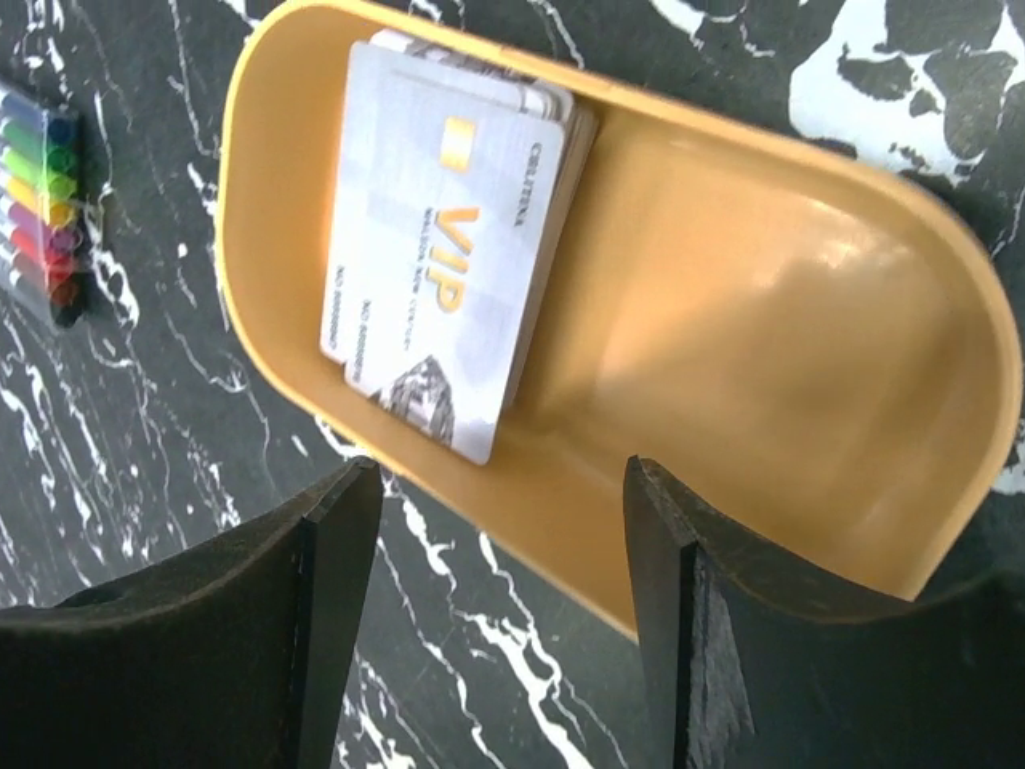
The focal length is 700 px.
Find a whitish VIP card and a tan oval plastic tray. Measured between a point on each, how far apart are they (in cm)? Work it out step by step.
Whitish VIP card: pixel (470, 156), depth ≈ 15.8 cm
Tan oval plastic tray: pixel (775, 340), depth ≈ 15.6 cm
Offset across the image ≈ 8.1 cm
Depth offset = 15.8 - 15.6 = 0.2 cm
Straight-line distance = √(offset across the image² + depth offset²) = √(8.1² + 0.2²) = 8.1 cm
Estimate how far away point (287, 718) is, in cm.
9.1
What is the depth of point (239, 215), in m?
0.19
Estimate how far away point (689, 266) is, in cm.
16.2
